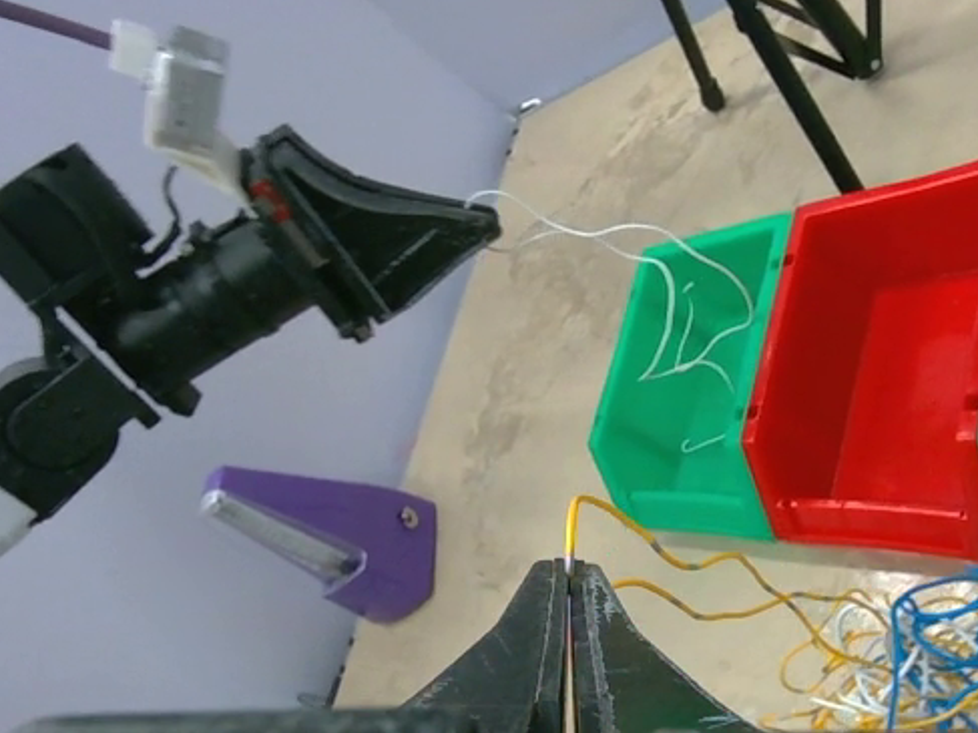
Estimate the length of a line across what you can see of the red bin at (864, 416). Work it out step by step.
Actual size ≈ 17.9 cm
Edge pixels: (868, 544), (890, 185)
Size in the image = √((890 − 868)² + (544 − 185)²) = 360 px
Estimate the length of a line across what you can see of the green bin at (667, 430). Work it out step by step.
Actual size ≈ 18.3 cm
Edge pixels: (679, 530), (696, 236)
Size in the image = √((696 − 679)² + (530 − 236)²) = 294 px
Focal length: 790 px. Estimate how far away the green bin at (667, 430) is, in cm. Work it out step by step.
Depth = focal length × actual size ÷ size in the image = 790 × 18.3 ÷ 294 = 49.2 cm
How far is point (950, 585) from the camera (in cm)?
38.5
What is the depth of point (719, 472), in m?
0.515
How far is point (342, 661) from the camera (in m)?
0.863
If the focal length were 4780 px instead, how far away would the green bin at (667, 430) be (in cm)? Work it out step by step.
Depth = focal length × actual size ÷ size in the image = 4780 × 18.3 ÷ 294 = 297.5 cm
